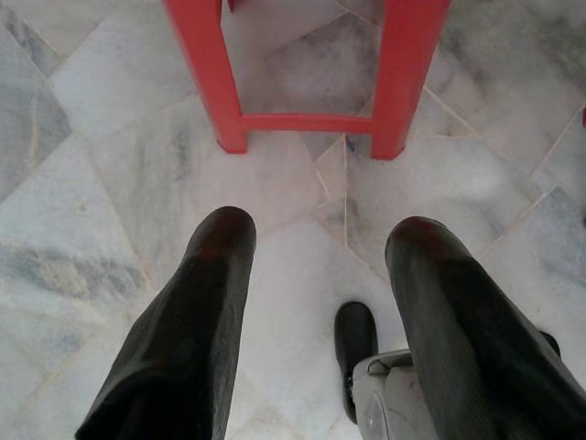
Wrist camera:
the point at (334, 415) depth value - 24.1 inches
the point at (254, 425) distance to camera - 24.4 inches
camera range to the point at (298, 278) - 25.3 inches
